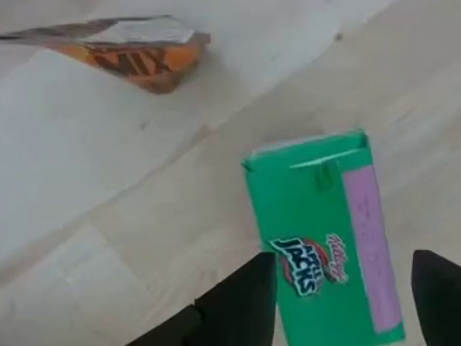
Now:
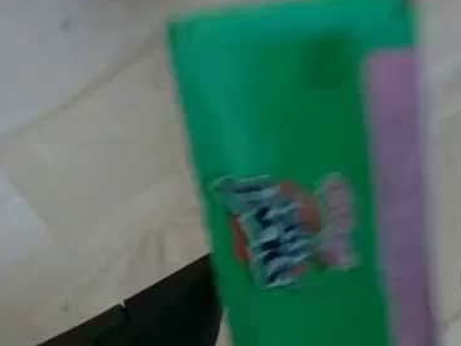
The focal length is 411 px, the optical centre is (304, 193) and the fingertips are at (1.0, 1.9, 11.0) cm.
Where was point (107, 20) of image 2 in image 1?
[171, 121]
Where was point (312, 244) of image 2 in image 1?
[324, 270]
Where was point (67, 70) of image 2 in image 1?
[142, 156]
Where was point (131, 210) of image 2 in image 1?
[191, 251]
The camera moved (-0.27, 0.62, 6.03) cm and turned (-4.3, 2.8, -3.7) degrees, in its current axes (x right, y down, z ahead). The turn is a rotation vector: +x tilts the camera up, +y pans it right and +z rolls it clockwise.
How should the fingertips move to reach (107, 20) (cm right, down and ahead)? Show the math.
Same point in image 1: (171, 121)
Lens distortion: small
With the camera's turn undone = (171, 121) rotated by (4.3, -2.8, 3.7) degrees = (152, 78)
Parallax in y = 78 - 20 = 58 px
Pixels from centre = 78 - 193 = -115 px
Depth = (focal length · move down - pixels from centre · move ahead) / parallax = (411 · 0.62 - (-115) · 6.03) / 58 = (254.82 - (-693.45)) / 58 = 948.27 / 58 = 16.3 cm
Right of the camera = (x - centre x) · depth / focal length = (107 - 304) · 16.3 / 411 = -7.8 cm
Down from the camera = (y - centre y) · depth / focal length = (20 - 193) · 16.3 / 411 = -6.9 cm
From the fingertips = (right, down, depth) - fingertips = (-7.8, -6.9, 16.3) - (1.0, 1.9, 11.0) = (-8.8, -8.8, 5.3) cm
Between the fingers? no
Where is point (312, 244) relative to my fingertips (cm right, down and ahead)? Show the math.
Same point in image 1: (324, 270)
Lens distortion: small, but there's too little parallax to triangulate reliably
Estimated depth ≈ 7.0 cm
Right of the camera = (x - centre x) · depth / focal length = (312 - 304) · 7.0 / 411 = 0.1 cm
Down from the camera = (y - centre y) · depth / focal length = (244 - 193) · 7.0 / 411 = 0.9 cm
From the fingertips = (right, down, depth) - fingertips = (0.1, 0.9, 7.0) - (1.0, 1.9, 11.0) = (-0.9, -1.0, -4.0) cm
Between the fingers? no
